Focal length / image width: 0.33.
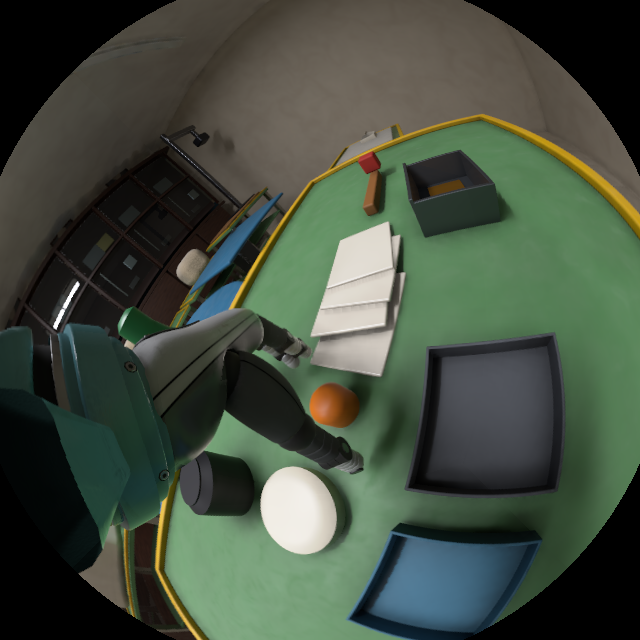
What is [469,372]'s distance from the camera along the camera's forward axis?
4.78 inches

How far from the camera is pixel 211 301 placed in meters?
0.91

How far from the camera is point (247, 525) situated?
0.476 ft

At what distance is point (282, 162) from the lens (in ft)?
9.67

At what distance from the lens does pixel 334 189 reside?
0.53m

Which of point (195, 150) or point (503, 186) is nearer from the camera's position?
point (503, 186)

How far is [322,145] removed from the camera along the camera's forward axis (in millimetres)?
2550

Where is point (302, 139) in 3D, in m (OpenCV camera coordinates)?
(-0.280, -2.884, 2.505)

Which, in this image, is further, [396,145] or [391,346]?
[396,145]

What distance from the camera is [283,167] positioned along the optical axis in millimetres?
3035

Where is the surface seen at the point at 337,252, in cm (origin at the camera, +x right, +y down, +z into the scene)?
(2.6, -9.9, 29.8)

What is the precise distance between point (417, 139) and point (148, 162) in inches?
181.80

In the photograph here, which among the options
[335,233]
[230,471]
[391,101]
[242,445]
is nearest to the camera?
[230,471]

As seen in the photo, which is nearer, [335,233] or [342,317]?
[342,317]

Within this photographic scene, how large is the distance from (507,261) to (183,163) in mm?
5431

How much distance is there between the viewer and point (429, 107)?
152.8 centimetres

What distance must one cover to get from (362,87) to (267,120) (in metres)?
1.57

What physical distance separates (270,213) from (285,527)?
4746 millimetres

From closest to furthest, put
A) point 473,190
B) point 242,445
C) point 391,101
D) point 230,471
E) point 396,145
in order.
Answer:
point 473,190
point 230,471
point 242,445
point 396,145
point 391,101

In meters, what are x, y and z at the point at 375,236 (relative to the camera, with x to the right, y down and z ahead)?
(0.076, -0.114, 0.266)

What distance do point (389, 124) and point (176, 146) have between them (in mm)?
2981

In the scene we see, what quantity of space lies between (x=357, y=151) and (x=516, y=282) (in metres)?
1.52

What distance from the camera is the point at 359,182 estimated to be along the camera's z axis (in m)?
0.45
